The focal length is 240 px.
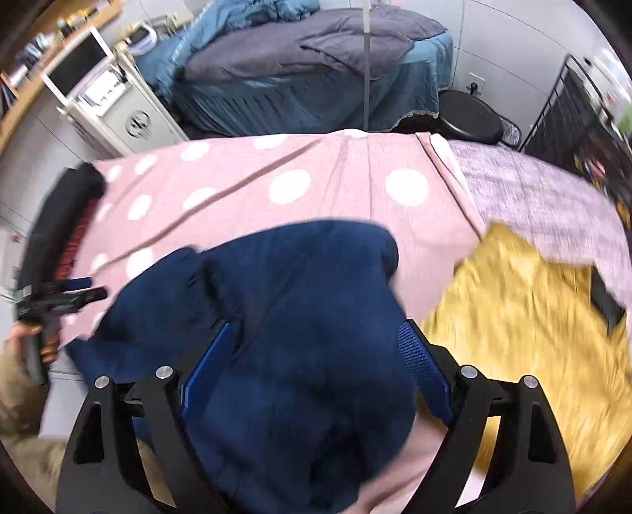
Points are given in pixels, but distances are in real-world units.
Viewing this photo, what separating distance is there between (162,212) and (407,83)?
0.706 m

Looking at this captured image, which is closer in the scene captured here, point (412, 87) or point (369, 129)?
point (412, 87)

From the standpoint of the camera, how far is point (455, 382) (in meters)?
0.067

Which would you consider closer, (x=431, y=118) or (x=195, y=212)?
(x=195, y=212)

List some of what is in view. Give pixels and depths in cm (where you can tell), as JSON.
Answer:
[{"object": "black rack", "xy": [572, 114]}, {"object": "lilac cover", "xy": [533, 189]}, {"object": "yellow garment", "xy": [525, 336]}, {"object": "blue-grey bed", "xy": [316, 59], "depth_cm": 47.9}, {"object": "pink sheet", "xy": [335, 185], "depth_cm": 36.1}, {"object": "navy garment", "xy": [300, 316]}]

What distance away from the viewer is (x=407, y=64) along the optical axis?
43.8 cm

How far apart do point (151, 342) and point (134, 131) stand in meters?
1.153

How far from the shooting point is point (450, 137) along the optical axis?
0.684 meters

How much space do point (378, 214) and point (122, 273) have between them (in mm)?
520

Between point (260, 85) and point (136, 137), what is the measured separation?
2.342 feet

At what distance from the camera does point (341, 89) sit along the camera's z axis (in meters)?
0.569

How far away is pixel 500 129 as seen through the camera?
602 mm

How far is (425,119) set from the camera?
676 mm

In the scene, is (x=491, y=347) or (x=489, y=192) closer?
(x=491, y=347)

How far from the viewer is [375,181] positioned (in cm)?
34.9

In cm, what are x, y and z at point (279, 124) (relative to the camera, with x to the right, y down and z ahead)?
(-14.7, -56.3, 88.7)

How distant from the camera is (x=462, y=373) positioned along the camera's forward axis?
2.67 inches

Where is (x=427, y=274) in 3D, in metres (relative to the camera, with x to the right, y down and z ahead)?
(0.143, 0.017, 0.286)
